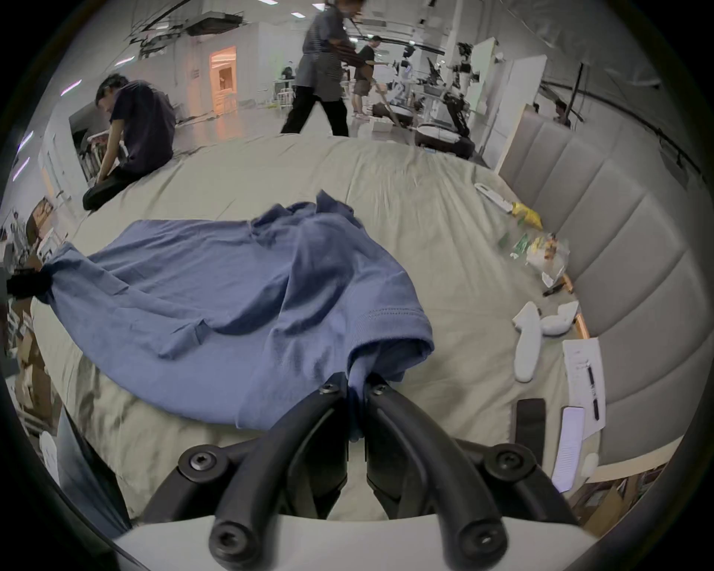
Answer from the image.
Q: Estimate the distance between the camera and point (447, 202). (Unit: cm)
A: Around 47.4 cm.
Q: Which is nearest the camera out of point (282, 119) and point (223, 334)?
A: Should be point (223, 334).
Q: Depth reading at point (238, 246) (cm)?
A: That's 29.6 cm.
Q: So how far away from us is point (396, 207) in this picture (cm)?
A: I'd estimate 42.8 cm.
Q: What's the z-distance of point (359, 170) from the camera (cm)?
A: Depth: 52.3 cm.
Q: At what distance from the camera does point (328, 208) appear (cm)?
A: Estimated at 32.9 cm.
Q: how far between point (396, 207) and point (238, 246)
(Unit: cm)
A: I get 31.9 cm.
